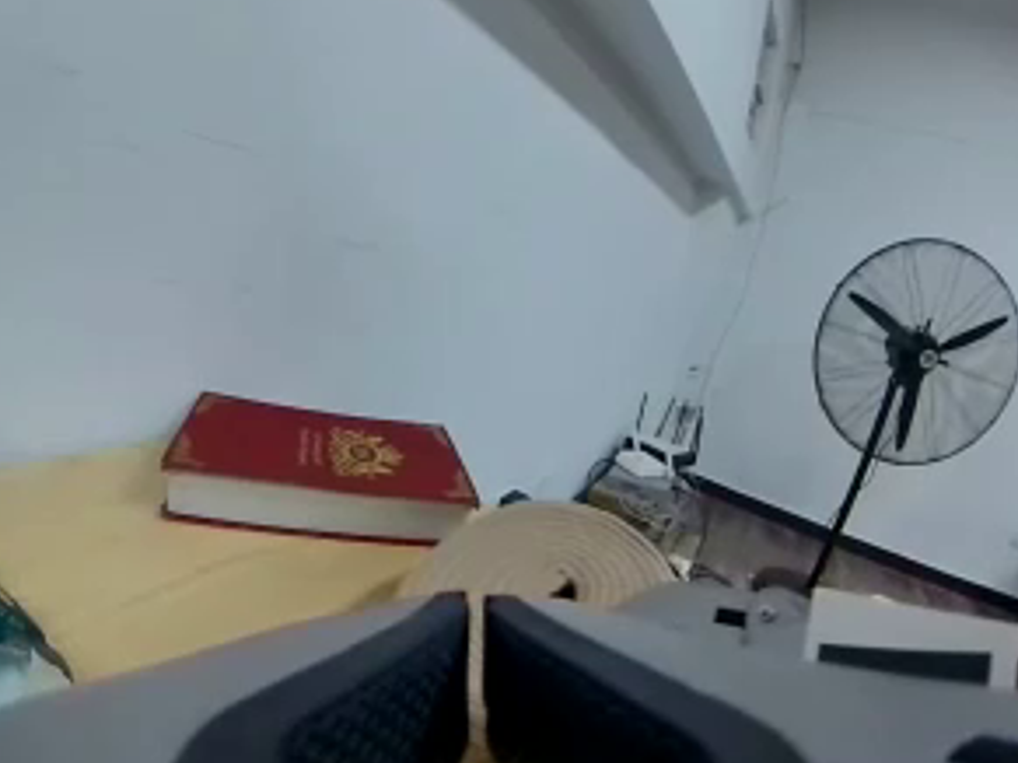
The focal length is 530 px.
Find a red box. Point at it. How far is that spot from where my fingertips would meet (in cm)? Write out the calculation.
Where the fingertips would meet: pixel (512, 578), depth ≈ 11.0 cm
Red box: pixel (316, 470), depth ≈ 45.4 cm
Forward = object depth - fingertip depth = 45.4 - 11.0 = 34.4 cm
Right of the fingertips ≈ -15.1 cm
Down from the fingertips ≈ 6.7 cm
Distance = sqrt(forward^2 + right^2 + down^2) = sqrt(34.4^2 + (-15.1)^2 + 6.7^2) = 38.2 cm
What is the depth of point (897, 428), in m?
1.612
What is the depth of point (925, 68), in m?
2.117
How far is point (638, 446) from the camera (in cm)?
206.1
